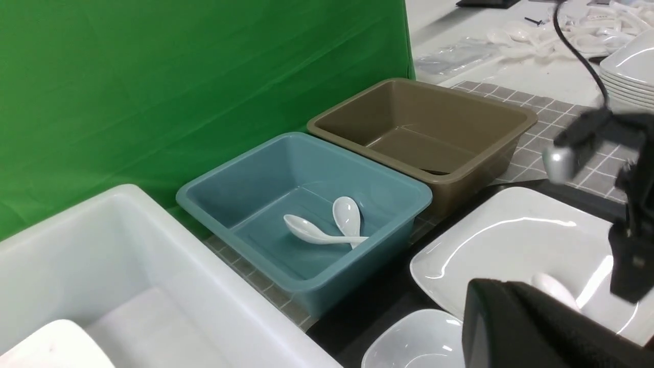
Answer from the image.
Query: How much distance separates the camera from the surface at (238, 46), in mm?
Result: It's 648 mm away.
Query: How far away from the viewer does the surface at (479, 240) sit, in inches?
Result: It's about 23.3 in away.
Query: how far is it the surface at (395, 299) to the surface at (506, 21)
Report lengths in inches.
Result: approx 38.5 in
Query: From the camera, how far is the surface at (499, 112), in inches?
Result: I'd estimate 27.6 in.
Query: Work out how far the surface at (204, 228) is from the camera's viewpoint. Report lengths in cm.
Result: The camera is 68.3 cm from the surface at (204, 228).
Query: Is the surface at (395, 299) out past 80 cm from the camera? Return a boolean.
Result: false
